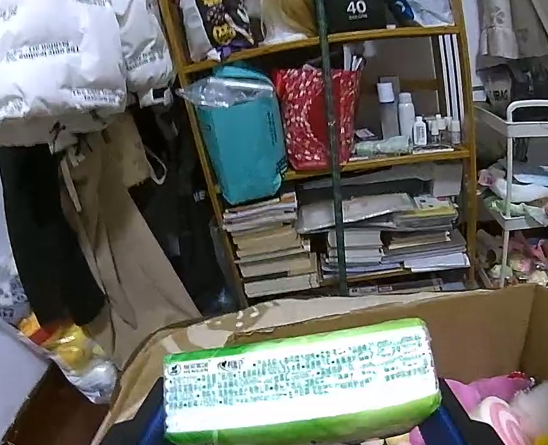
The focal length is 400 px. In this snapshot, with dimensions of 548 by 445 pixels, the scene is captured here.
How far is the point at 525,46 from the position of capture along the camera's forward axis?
919 mm

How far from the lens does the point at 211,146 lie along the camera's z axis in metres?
0.93

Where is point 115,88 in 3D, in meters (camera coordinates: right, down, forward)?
(-0.291, -0.253, 0.661)

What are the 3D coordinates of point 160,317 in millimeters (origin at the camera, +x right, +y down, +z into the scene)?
(-315, 253, 1037)

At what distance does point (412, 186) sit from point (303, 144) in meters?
0.34

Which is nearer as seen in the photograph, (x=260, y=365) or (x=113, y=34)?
(x=260, y=365)

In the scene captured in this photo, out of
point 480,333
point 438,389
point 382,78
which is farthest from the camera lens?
point 382,78

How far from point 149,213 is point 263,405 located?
99.5 cm

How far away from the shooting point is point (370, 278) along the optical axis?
3.585 ft

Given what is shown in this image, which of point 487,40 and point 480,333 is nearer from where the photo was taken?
point 480,333

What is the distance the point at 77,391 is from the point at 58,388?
0.219 ft

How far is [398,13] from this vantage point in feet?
2.78

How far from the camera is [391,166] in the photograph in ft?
3.22

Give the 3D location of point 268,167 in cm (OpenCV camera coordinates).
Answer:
(-1.4, -13.2, 94.3)

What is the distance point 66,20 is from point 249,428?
0.73 m

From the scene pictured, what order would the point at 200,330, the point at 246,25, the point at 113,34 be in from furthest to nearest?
1. the point at 246,25
2. the point at 113,34
3. the point at 200,330

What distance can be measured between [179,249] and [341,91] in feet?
1.99

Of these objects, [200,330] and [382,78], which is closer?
[200,330]

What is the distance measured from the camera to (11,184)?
2.467 ft

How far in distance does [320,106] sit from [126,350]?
811mm

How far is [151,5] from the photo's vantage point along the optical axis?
0.77m

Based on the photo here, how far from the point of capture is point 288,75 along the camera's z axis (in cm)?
89.2

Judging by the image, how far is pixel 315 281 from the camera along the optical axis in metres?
1.07
